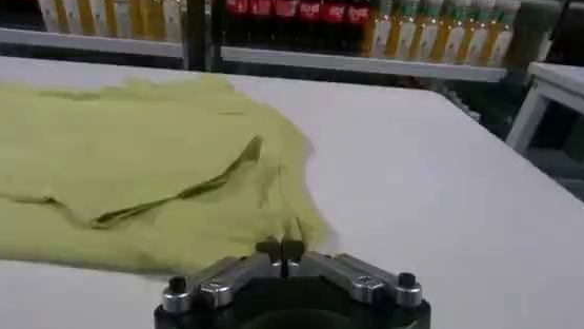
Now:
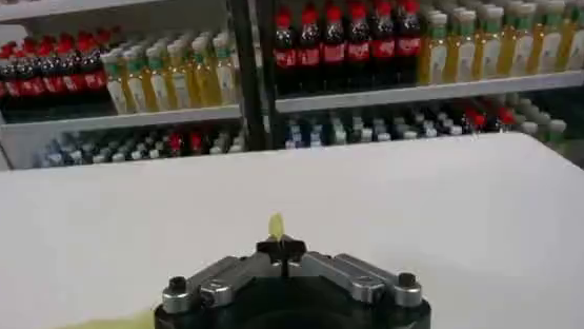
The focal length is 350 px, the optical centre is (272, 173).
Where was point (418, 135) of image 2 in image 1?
hidden
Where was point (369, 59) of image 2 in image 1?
[319, 21]
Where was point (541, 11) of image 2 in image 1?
[474, 6]
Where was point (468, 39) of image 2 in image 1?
[410, 20]
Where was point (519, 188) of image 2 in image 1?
[421, 127]
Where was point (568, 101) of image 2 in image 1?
[486, 100]
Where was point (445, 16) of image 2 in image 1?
out of view
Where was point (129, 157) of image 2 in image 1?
hidden
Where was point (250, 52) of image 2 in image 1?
out of view
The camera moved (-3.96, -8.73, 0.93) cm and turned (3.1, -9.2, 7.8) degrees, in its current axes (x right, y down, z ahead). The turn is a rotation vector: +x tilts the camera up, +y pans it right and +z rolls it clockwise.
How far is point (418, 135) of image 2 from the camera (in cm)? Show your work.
Same point in image 1: hidden, so can't triangulate
Depth ≈ 110.3 cm
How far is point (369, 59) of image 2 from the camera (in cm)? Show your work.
Same point in image 1: (319, 21)
Lens distortion: small
With the camera's turn undone = (319, 21) rotated by (-3.1, 9.2, -7.8) degrees = (356, 30)
Parallax in y = 30 - 59 = -29 px
Pixels from centre = 30 - 173 = -143 px
Depth = (focal length × move down - pixels from centre × move ahead) / parallax = (350 × (-8.73) - (-143) × 0.93) / (-29) = (-3055.5 - (-132.99)) / (-29) = -2922.51 / (-29) = 100.8 cm
